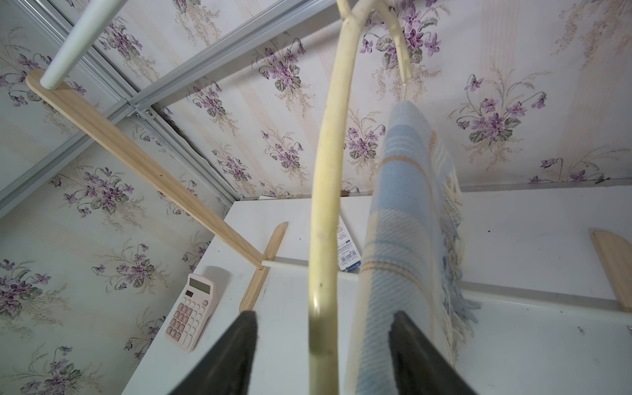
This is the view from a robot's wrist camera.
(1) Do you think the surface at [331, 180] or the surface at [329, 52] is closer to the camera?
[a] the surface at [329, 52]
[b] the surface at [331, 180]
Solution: [b]
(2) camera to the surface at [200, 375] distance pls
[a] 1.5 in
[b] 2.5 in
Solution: [b]
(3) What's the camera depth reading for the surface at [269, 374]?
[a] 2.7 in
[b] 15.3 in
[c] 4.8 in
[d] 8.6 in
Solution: [b]
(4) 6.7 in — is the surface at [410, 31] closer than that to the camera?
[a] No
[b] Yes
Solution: [a]
